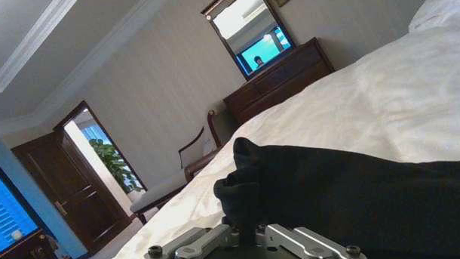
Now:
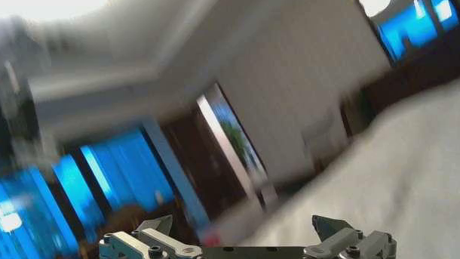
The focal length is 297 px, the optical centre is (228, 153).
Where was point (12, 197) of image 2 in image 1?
out of view
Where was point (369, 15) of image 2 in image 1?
[224, 37]
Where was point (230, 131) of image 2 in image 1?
[104, 152]
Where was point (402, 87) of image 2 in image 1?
[257, 101]
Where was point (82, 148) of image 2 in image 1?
out of view
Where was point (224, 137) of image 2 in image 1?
[97, 160]
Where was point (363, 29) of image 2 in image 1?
[222, 51]
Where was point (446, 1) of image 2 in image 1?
[282, 33]
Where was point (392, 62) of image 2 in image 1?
[247, 80]
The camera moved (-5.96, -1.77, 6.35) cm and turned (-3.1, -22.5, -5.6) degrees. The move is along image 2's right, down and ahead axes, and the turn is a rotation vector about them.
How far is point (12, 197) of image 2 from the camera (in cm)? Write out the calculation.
Match in image 1: out of view, so can't triangulate
Depth by eye ≈ 390.4 cm
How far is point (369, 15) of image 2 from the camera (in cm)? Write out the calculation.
Match in image 1: (224, 37)
Lens distortion: small
With the camera's turn undone = (224, 37) rotated by (3.1, 22.5, 5.6) degrees = (362, 13)
Parallax in x = 362 - 369 = -7 px, too small to triangulate
Depth by eye ≈ 312.6 cm
